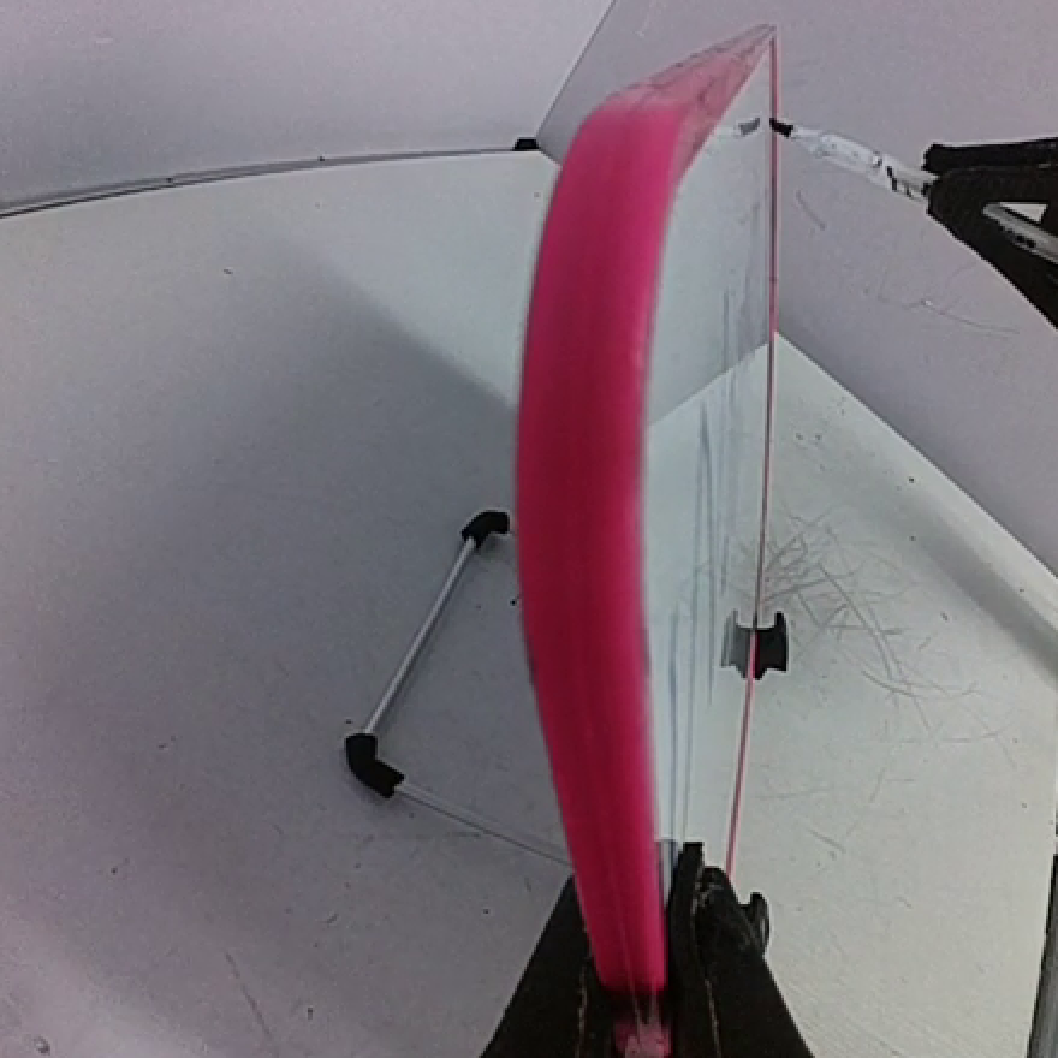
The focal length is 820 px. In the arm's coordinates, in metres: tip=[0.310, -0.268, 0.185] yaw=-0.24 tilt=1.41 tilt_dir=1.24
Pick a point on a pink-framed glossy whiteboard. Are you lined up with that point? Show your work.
Pink-framed glossy whiteboard: at (621, 549)
Spot straight below the gripper: below the picture
Error right in the picture ~ -0.034 m
Error up in the picture ~ -0.011 m, ignoring height (the point only appears above the landing spot because of the viewpoint)
Picture right, in the arm's axes = (cos(yaw), sin(yaw)) = (cos(-0.24), sin(-0.24)) = (0.971, -0.238)
Picture up, in the arm's axes = (-sin(yaw), cos(yaw)) = (0.238, 0.971)
Move = error right * picture right + error up * picture up = -0.034 * (0.971, -0.238) + (-0.011) * (0.238, 0.971) = (-0.036, -0.003) m
Goal = tip + move = (0.310, -0.268) + (-0.036, -0.003) = (0.274, -0.271) m
Distance to move = sqrt((-0.036)**2 + (-0.003)**2) = 0.036 m
Lined up (within 0.02 m)? 0.036 >= 0.02, so no
